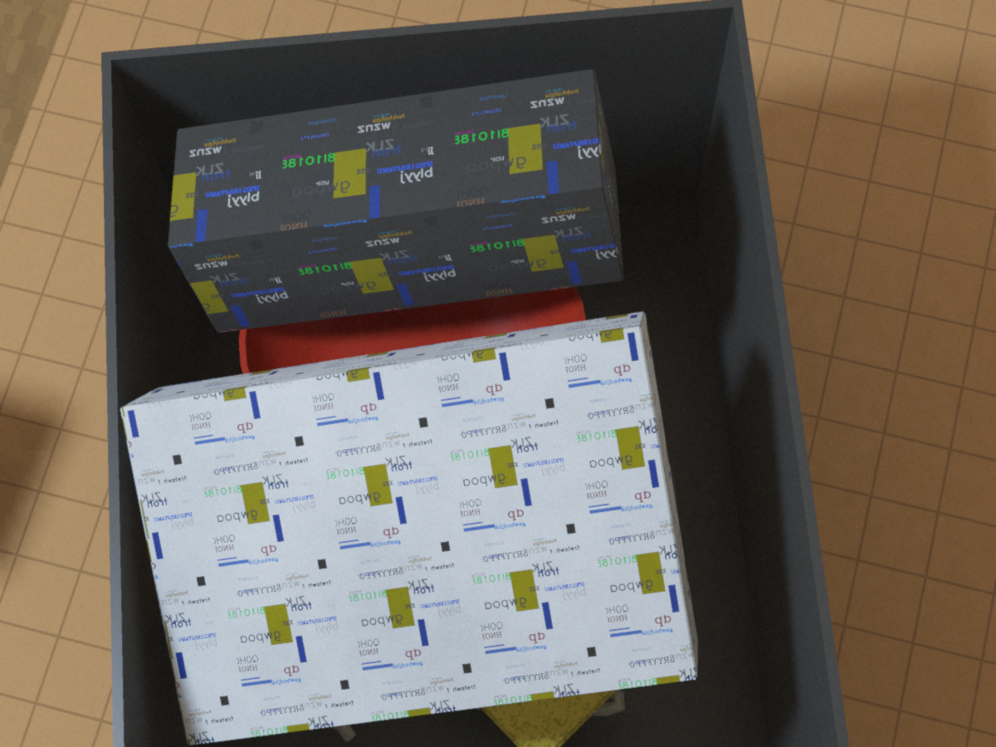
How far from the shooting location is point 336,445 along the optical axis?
79.5 cm

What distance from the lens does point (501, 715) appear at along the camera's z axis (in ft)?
2.923

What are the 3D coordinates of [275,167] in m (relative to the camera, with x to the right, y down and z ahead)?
(-0.101, -0.093, 0.848)

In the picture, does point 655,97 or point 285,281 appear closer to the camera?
point 285,281

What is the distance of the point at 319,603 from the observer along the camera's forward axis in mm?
806

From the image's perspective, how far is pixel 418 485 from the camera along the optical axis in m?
0.793

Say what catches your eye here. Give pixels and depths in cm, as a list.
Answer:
- box (415, 531): 79.7 cm

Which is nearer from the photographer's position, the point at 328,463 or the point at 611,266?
the point at 328,463

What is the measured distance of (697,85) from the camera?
94.5cm

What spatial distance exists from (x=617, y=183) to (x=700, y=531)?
7.86 inches

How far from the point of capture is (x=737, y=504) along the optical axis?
1.015 meters

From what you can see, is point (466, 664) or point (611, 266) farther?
point (611, 266)

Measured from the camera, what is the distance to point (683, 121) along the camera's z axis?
38.69 inches

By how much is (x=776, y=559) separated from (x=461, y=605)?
0.568 ft

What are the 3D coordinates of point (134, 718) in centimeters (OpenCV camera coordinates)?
(-15.4, 14.6, 79.4)

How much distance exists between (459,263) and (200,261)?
0.117 metres

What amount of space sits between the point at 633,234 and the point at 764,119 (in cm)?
10.8

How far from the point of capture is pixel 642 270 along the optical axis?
3.494 feet
